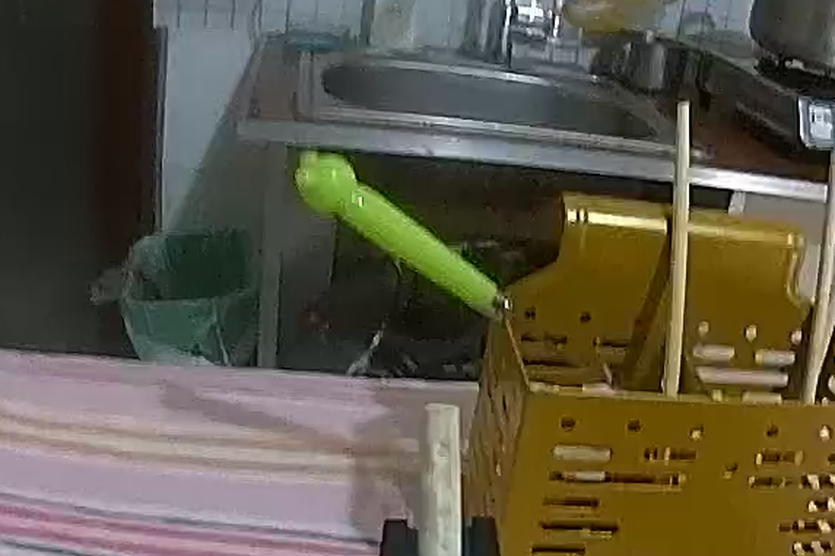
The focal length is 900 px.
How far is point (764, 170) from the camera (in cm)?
109.6
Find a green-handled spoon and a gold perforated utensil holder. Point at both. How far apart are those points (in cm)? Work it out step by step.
Green-handled spoon: at (394, 238), depth ≈ 29.9 cm
Gold perforated utensil holder: at (694, 515), depth ≈ 30.4 cm
Difference in the image plane ≈ 14.2 cm
Depth difference = 30.4 - 29.9 = 0.5 cm
Distance = √(difference in the image plane² + depth difference²) = √(14.2² + 0.5²) = 14.2 cm
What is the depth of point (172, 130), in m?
1.519
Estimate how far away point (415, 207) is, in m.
1.134
